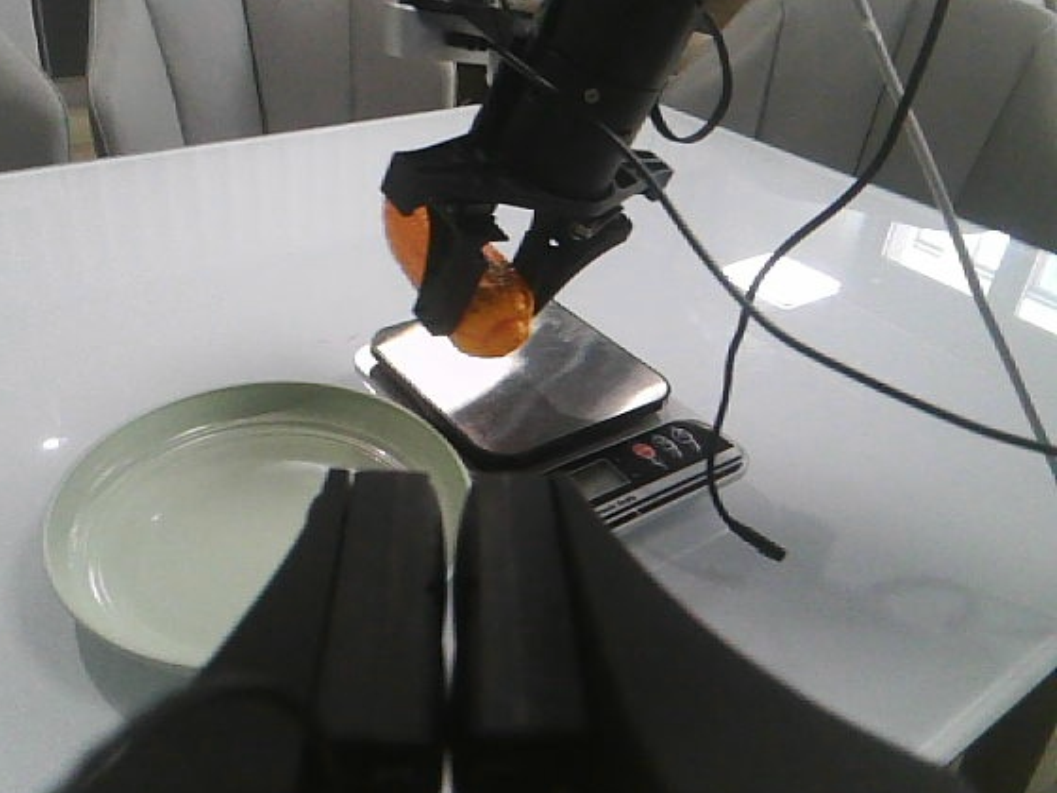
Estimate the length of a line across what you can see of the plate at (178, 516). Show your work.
Physical size ≈ 19.2 cm
Edge pixels: (59, 593), (422, 421)
Size in pixels = √((422 - 59)² + (593 - 421)²) = 402 px
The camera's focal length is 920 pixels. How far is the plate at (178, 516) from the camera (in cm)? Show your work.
Distance from the camera = focal length · physical size / size in pixels = 920 · 19.2 / 402 = 43.9 cm
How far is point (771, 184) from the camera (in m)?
0.93
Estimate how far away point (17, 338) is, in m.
0.60
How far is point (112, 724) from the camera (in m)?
0.36
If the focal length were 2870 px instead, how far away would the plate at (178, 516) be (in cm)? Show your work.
Distance from the camera = focal length · physical size / size in pixels = 2870 · 19.2 / 402 = 137.1 cm
